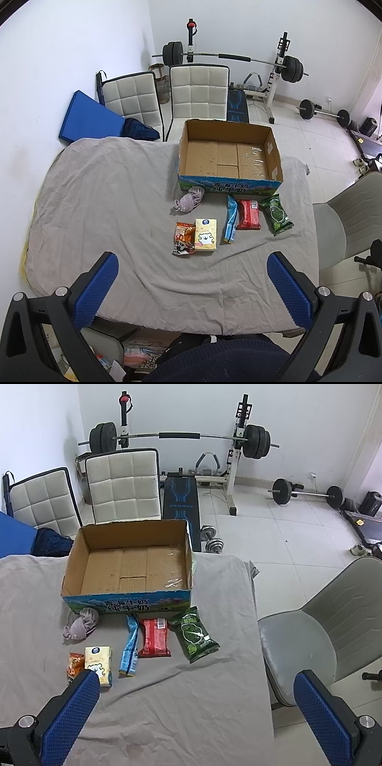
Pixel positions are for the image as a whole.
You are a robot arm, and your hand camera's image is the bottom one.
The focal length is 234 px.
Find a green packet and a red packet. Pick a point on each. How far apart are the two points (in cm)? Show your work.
Green packet: at (194, 632), depth ≈ 55.2 cm
Red packet: at (154, 636), depth ≈ 54.8 cm
Difference across the image ≈ 9.7 cm
Depth difference = 55.2 - 54.8 = 0.4 cm
Straight-line distance = √(difference across the image² + depth difference²) = √(9.7² + 0.4²) = 9.7 cm
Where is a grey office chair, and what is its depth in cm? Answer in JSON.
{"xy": [330, 626], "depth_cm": 90.7}
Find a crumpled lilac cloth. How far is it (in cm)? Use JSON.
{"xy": [80, 625], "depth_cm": 53.1}
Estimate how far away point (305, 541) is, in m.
1.877
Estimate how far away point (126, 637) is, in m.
0.567
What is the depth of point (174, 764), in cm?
41.4
